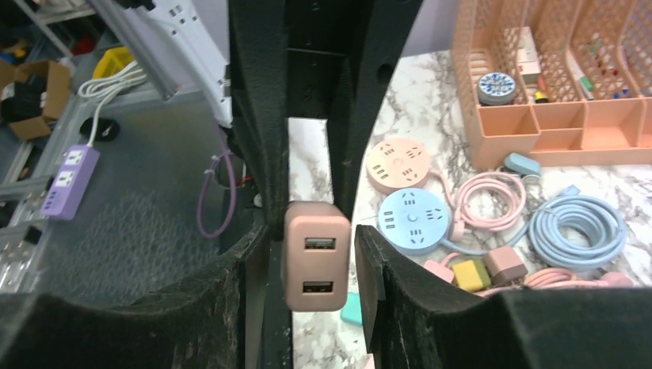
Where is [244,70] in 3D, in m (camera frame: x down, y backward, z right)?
(-0.045, -0.137, -0.032)

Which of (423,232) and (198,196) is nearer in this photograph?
(423,232)

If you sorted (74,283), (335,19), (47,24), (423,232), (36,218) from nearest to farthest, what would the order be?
(335,19)
(423,232)
(74,283)
(36,218)
(47,24)

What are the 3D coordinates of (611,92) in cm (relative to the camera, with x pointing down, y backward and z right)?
(-16.1, -58.8, 49.7)

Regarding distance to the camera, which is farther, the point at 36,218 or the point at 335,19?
the point at 36,218

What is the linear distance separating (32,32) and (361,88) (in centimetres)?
305.5

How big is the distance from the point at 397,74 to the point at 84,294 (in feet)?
2.43

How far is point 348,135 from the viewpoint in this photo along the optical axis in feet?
0.51

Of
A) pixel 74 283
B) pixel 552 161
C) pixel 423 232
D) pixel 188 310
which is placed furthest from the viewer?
pixel 74 283

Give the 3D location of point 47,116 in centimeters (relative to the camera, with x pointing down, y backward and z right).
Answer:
(-36.6, -183.5, -149.1)

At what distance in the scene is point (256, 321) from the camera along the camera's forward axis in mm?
114

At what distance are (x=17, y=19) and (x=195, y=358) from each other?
10.284 ft

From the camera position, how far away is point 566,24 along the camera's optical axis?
587 millimetres

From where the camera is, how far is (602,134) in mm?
566

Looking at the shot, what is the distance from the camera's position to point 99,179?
731 mm

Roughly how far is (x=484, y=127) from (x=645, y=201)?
0.866 feet

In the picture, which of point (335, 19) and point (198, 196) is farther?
point (198, 196)

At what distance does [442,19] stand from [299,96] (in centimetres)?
70.2

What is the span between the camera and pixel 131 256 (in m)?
0.62

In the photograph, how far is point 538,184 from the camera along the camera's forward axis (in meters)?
0.56

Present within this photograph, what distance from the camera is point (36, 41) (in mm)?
2283

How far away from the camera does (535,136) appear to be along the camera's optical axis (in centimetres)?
51.7

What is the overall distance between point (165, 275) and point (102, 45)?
2185 mm
